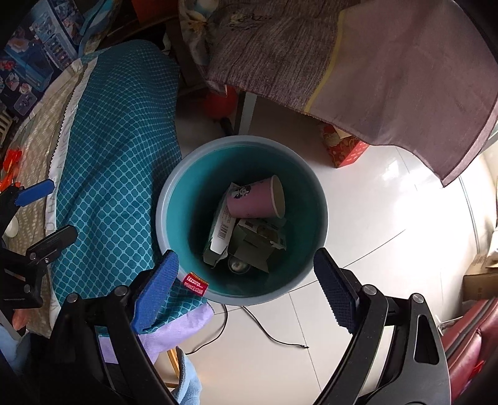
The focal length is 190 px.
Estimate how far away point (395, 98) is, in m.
0.242
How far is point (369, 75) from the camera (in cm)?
25.6
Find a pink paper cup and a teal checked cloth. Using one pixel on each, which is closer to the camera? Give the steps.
Pink paper cup: at (255, 199), depth ≈ 30.0 cm
Teal checked cloth: at (118, 156), depth ≈ 22.5 cm
Comparison: 22.5 < 30.0
Answer: teal checked cloth
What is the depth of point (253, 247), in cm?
32.4
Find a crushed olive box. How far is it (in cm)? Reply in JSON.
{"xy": [255, 246], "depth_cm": 32.4}
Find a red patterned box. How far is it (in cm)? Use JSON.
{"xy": [345, 150], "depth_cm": 60.6}
